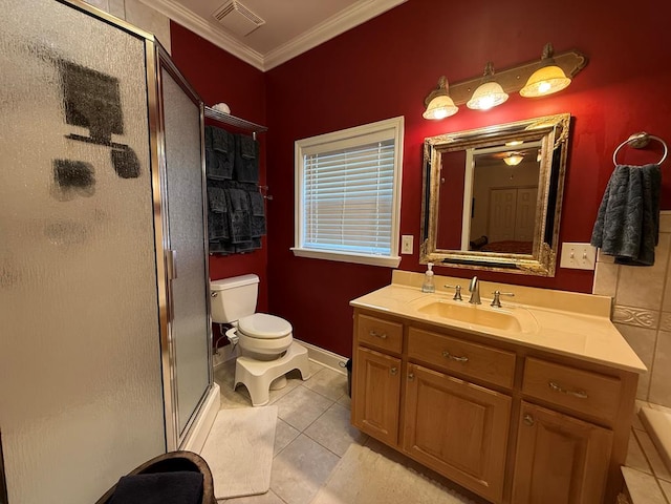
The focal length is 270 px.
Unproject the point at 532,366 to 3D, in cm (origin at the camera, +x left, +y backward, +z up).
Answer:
(-73, -100, -42)

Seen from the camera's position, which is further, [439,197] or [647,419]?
[439,197]

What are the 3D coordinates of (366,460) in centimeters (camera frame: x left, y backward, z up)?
(-16, -143, -110)

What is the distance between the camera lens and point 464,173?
5.18 ft

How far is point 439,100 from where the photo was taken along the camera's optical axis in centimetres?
146

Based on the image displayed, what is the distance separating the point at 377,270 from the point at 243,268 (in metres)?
1.22

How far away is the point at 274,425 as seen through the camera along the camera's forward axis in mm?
1671

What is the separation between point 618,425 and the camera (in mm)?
866

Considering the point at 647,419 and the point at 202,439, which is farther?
the point at 202,439

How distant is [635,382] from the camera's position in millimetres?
836

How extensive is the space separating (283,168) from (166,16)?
1.22 meters

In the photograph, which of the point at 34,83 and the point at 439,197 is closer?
the point at 34,83

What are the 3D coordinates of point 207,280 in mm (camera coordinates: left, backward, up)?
(870, -1830, -195)

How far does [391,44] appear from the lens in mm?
1746

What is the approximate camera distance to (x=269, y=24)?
1.97 m

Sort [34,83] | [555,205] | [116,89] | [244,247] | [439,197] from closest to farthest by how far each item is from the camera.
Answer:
[34,83], [116,89], [555,205], [439,197], [244,247]

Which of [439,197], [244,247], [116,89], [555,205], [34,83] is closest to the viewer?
[34,83]

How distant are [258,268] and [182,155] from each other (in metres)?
1.29

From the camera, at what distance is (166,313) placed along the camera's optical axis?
47.6 inches

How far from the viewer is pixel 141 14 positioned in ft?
5.55

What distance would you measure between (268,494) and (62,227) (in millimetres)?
1397

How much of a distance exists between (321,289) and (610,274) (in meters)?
1.74

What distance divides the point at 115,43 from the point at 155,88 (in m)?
0.17
